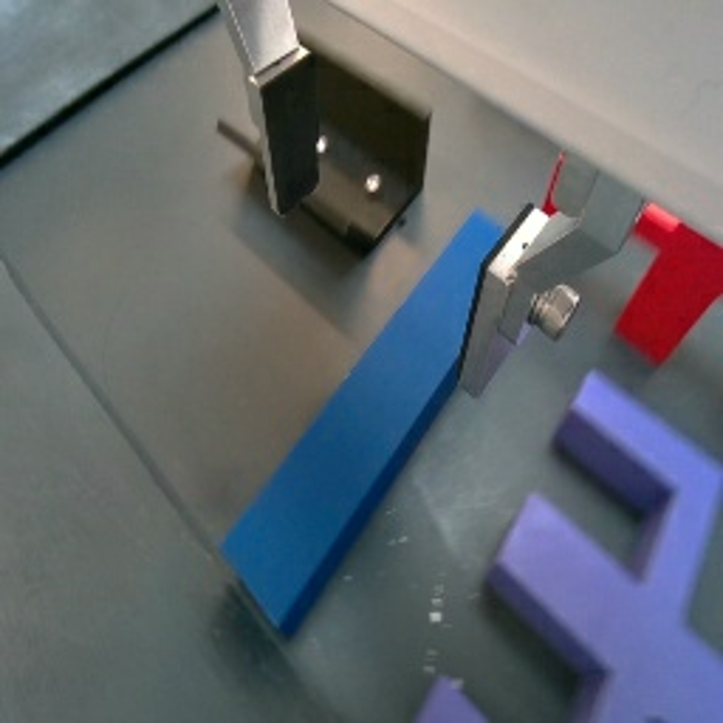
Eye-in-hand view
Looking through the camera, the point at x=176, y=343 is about 272 millimeters away.
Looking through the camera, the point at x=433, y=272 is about 244 millimeters away.
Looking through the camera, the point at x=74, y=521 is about 190 millimeters away.
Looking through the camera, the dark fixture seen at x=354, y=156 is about 329 millimeters away.
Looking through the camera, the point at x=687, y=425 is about 243 millimeters away.
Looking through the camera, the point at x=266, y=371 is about 263 millimeters away.
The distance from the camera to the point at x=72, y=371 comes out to 252 millimeters.
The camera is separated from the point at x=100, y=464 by 218 millimeters.
